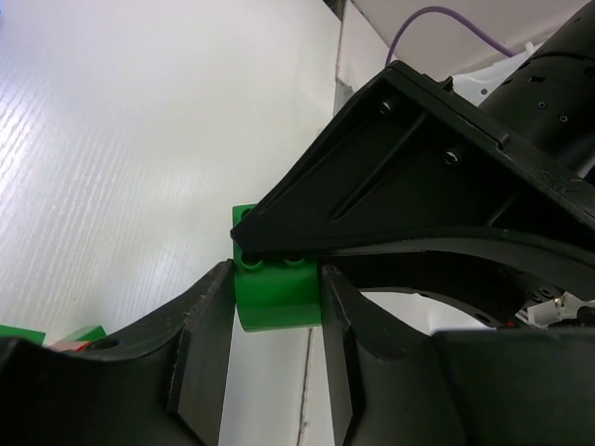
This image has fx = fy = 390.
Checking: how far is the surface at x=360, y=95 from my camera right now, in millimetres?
137 mm
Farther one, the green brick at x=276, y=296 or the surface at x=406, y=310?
the surface at x=406, y=310
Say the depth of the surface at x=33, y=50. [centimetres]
29.2 cm
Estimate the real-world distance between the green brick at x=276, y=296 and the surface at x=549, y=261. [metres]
0.089 m
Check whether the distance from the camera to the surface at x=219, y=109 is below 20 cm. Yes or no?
no
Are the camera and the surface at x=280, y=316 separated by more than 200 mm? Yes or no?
no
